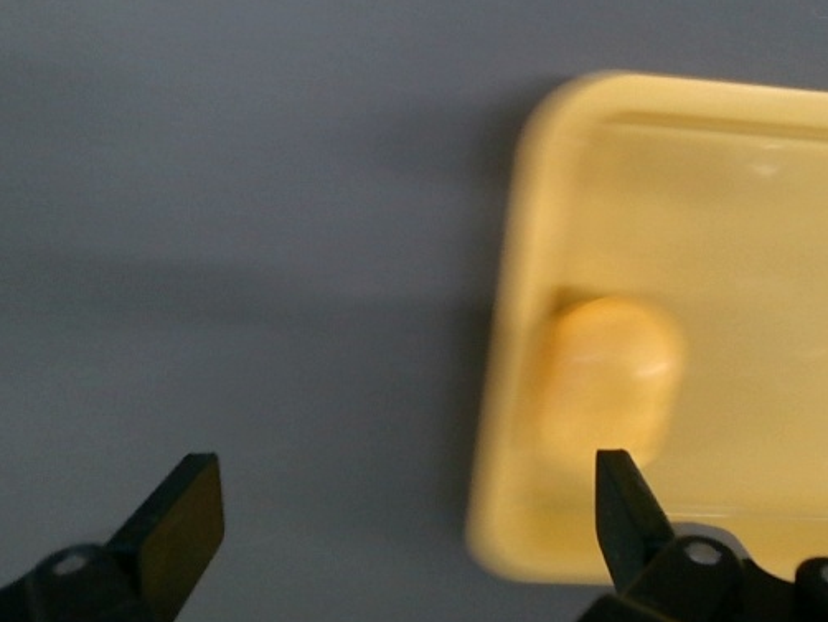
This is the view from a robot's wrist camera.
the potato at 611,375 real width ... 6 cm
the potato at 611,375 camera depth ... 28 cm
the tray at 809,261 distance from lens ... 31 cm
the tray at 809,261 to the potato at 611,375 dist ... 12 cm
